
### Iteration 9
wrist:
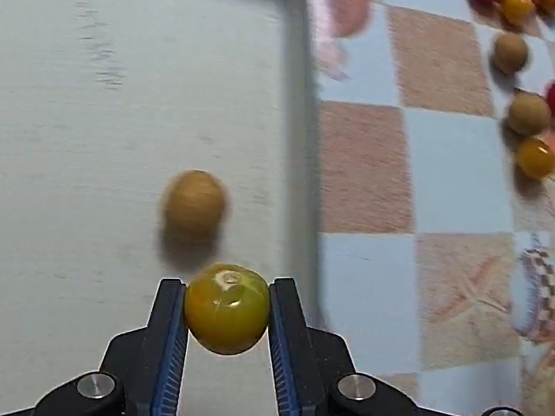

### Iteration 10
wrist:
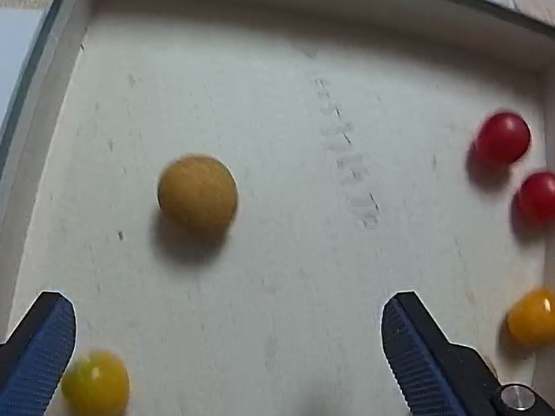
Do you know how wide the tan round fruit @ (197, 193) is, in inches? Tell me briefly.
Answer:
Looks like 1.0 inches.
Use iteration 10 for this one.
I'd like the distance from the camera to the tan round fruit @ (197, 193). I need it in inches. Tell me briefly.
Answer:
It's roughly 5.8 inches from the lens.
